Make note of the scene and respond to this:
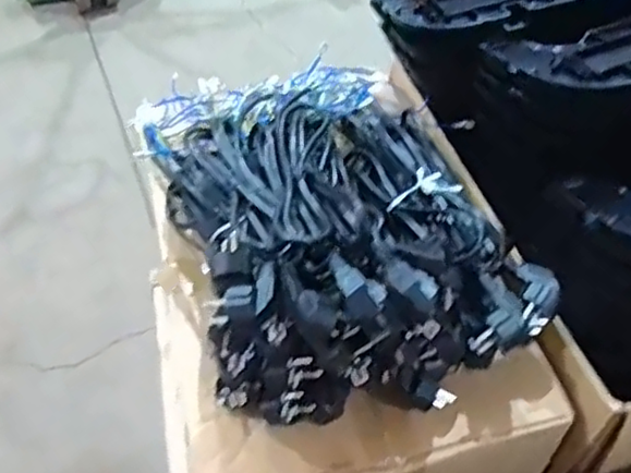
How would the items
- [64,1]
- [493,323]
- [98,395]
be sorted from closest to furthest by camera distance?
[493,323]
[98,395]
[64,1]

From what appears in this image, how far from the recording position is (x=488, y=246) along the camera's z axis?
2.305 ft

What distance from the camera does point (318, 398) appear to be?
0.616 metres

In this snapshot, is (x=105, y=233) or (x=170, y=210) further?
(x=105, y=233)

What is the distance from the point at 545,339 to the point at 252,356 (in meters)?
0.280

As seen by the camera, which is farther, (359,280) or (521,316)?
(521,316)

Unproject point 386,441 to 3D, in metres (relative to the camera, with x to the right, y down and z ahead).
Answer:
(0.063, 0.183, 0.640)

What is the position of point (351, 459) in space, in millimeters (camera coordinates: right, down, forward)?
(31, 194, 623)

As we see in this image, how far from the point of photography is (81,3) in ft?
8.778

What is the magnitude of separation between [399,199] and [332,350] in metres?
0.220

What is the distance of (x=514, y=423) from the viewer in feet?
2.110

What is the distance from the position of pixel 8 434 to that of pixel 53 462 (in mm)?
130

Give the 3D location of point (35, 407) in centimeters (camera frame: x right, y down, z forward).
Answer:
(-66.5, 40.5, 167.7)

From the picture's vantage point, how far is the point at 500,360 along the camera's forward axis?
677mm

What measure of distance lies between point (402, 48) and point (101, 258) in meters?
1.255

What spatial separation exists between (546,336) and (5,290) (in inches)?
61.40

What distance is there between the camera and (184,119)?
88.8 cm

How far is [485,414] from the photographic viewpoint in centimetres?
64.7

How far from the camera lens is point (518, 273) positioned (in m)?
0.687

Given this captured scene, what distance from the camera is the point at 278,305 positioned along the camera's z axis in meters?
0.563

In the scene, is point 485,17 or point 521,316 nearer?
point 521,316

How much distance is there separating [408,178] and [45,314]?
1323mm

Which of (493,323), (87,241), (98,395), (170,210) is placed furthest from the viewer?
(87,241)
